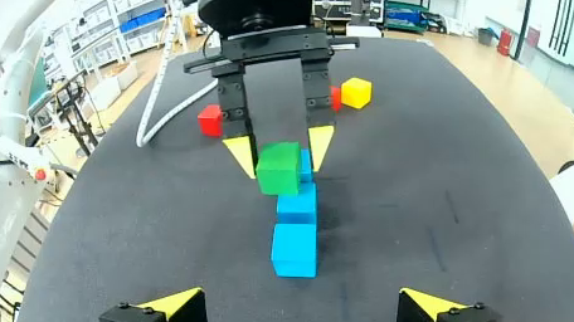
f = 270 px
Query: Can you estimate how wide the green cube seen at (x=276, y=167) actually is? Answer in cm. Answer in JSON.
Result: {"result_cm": 3.1}
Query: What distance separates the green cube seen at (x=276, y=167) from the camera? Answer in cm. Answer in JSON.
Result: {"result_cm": 19.1}
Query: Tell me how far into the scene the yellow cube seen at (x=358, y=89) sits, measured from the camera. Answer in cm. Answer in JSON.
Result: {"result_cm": 32.7}
